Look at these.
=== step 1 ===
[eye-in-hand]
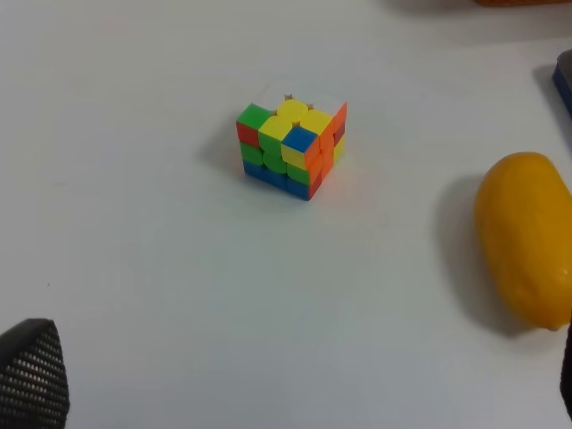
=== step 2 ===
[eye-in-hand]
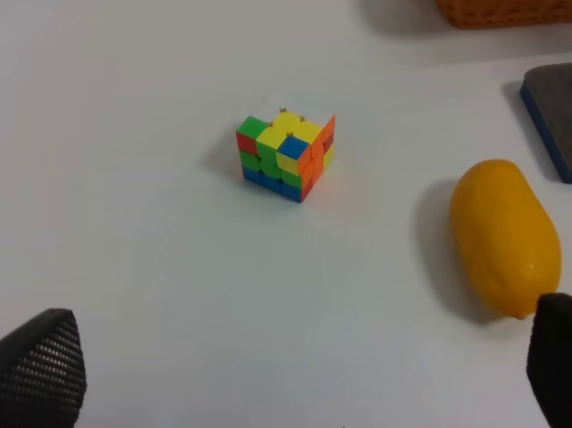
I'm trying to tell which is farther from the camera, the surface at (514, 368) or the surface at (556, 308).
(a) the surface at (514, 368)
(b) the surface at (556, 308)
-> a
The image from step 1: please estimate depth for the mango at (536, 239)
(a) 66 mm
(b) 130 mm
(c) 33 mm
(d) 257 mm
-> d
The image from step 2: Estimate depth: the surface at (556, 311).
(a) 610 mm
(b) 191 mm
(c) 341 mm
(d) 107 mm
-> d
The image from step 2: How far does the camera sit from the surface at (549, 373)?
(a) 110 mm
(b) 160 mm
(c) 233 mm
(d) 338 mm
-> a
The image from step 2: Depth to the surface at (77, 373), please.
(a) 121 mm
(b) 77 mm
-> a
